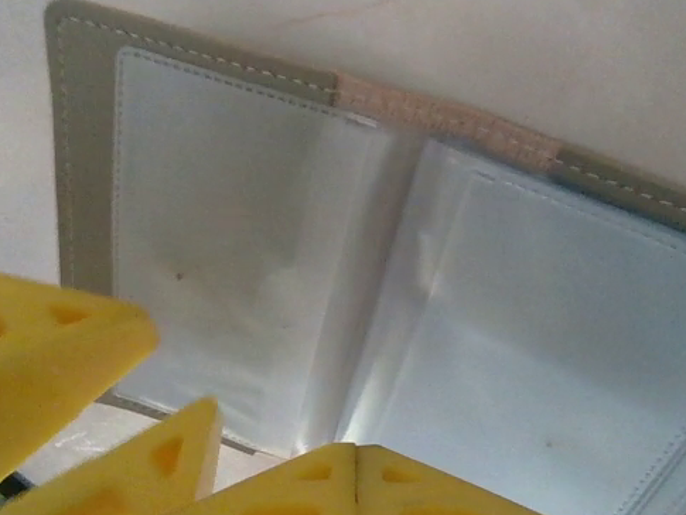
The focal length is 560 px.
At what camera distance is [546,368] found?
112 mm

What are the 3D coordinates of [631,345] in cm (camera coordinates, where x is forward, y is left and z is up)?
(10.3, -5.5, -1.7)

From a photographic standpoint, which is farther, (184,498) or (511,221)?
(511,221)

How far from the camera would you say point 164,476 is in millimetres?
83

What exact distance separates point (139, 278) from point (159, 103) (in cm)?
4.6

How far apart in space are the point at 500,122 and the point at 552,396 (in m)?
0.057

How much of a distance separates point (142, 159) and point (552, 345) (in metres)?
0.100

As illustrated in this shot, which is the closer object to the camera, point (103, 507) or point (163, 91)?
point (103, 507)

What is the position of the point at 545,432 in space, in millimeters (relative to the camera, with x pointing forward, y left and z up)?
(117, -43, -37)

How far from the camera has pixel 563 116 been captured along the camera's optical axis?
0.098 metres

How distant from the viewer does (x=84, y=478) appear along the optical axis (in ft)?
0.253

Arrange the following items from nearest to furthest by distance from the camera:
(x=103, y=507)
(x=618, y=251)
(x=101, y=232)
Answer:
(x=103, y=507)
(x=618, y=251)
(x=101, y=232)

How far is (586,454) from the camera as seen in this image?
116 millimetres

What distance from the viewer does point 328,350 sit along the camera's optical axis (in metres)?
0.139

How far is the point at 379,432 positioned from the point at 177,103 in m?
0.092

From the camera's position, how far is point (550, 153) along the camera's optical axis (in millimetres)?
100

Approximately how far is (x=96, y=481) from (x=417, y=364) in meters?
0.072

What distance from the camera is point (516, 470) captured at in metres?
0.123

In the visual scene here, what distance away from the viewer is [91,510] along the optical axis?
7.6 centimetres

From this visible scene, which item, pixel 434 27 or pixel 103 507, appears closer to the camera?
pixel 103 507

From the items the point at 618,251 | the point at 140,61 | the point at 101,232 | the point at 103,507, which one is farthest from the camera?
the point at 101,232

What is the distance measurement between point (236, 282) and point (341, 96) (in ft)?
0.172

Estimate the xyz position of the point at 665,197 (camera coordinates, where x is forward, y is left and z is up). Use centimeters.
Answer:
(9.3, -5.4, 1.0)
